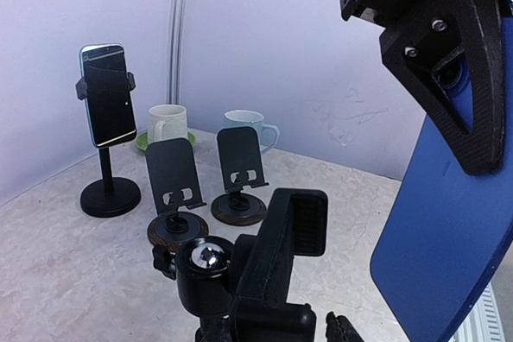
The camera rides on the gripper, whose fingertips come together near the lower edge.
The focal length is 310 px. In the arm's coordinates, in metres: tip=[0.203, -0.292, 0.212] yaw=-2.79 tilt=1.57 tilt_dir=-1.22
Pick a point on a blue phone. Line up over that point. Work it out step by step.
Blue phone: at (453, 223)
Going straight down, the gripper lands at: (281, 329)
Offset right in the image ≈ 0.069 m
Offset up in the image ≈ 0.028 m
Image right, in the arm's axes = (cos(yaw), sin(yaw)) = (cos(-2.79), sin(-2.79)) = (-0.939, -0.344)
Image up, in the arm's axes = (-sin(yaw), cos(yaw)) = (0.344, -0.939)
Move = offset right · image right + offset up · image up = 0.069 · (-0.939, -0.344) + 0.028 · (0.344, -0.939) = (-0.055, -0.050) m
Goal = tip + move = (0.203, -0.292) + (-0.055, -0.050) = (0.148, -0.342) m
Distance to move = √((-0.055)² + (-0.050)²) = 0.074 m
Already lined up (within 0.02 m)? 0.074 ≥ 0.02, so no
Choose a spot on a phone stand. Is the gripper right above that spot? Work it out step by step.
Phone stand: at (235, 208)
Going straight down, the gripper lands at: (281, 329)
Offset right in the image ≈ -0.049 m
Offset up in the image ≈ 0.367 m
Image right, in the arm's axes = (cos(yaw), sin(yaw)) = (cos(-2.79), sin(-2.79)) = (-0.939, -0.344)
Image up, in the arm's axes = (-sin(yaw), cos(yaw)) = (0.344, -0.939)
Move = offset right · image right + offset up · image up = -0.049 · (-0.939, -0.344) + 0.367 · (0.344, -0.939) = (0.172, -0.328) m
Goal = tip + move = (0.203, -0.292) + (0.172, -0.328) = (0.375, -0.620) m
Distance to move = √(0.172² + (-0.328)²) = 0.370 m
Lined up (within 0.02 m)? 0.370 ≥ 0.02, so no
